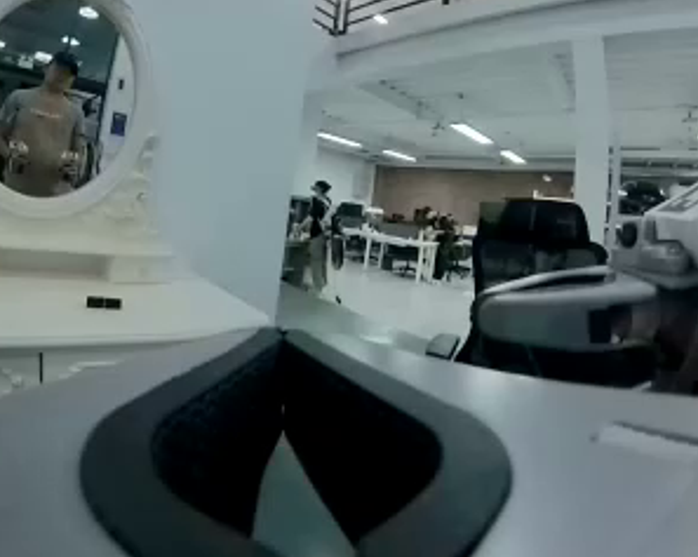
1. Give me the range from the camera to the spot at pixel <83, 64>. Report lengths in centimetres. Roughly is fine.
roughly 68 cm
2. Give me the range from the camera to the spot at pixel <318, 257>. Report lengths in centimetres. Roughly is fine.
roughly 461 cm
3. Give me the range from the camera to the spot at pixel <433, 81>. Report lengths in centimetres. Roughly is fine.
roughly 369 cm
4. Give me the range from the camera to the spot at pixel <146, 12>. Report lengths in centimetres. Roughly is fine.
roughly 73 cm
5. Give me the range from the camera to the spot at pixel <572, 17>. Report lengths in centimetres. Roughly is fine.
roughly 197 cm
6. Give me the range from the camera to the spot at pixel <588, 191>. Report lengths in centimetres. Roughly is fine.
roughly 224 cm
